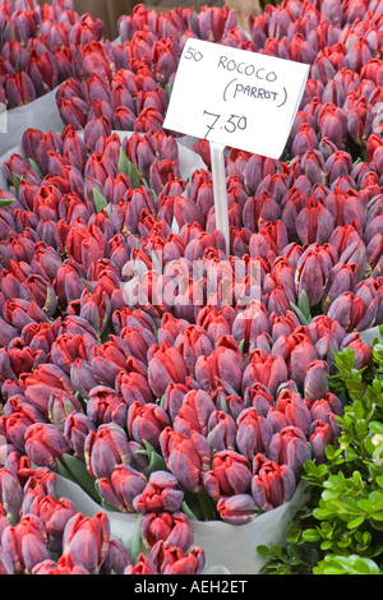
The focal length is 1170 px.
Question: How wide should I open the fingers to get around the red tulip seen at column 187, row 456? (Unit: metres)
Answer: 0.042

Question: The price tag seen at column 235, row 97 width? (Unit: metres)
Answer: 0.133

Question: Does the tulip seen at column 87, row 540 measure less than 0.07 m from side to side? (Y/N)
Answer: Y.

